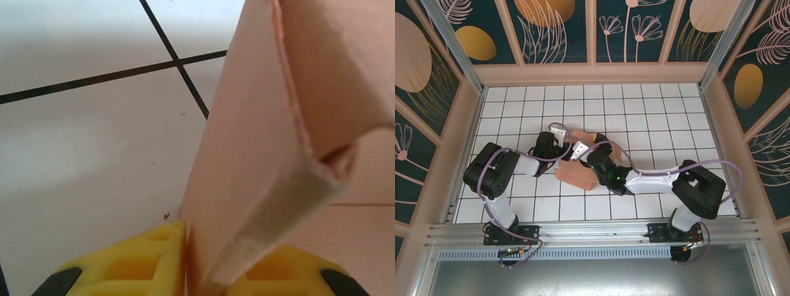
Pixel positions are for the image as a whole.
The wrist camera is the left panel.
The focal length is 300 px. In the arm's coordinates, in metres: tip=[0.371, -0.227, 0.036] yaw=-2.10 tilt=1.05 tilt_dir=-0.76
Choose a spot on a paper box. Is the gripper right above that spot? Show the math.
Paper box: at (335, 56)
Spot straight below the gripper: (173, 251)
Offset right in the image ≈ -0.010 m (measured parallel to the ground, though from here the point appears right of the landing spot)
Offset up in the image ≈ 0.009 m
Image right, in the arm's axes = (cos(yaw), sin(yaw)) = (cos(-2.10), sin(-2.10)) = (-0.505, -0.863)
Image up, in the arm's axes = (-sin(yaw), cos(yaw)) = (0.863, -0.505)
Move = offset right * image right + offset up * image up = -0.010 * (-0.505, -0.863) + 0.009 * (0.863, -0.505) = (0.013, 0.004) m
Goal = tip + move = (0.371, -0.227) + (0.013, 0.004) = (0.384, -0.223) m
Distance to move = sqrt(0.013^2 + 0.004^2) = 0.014 m
Lined up (within 0.02 m)? 0.014 < 0.02, so yes
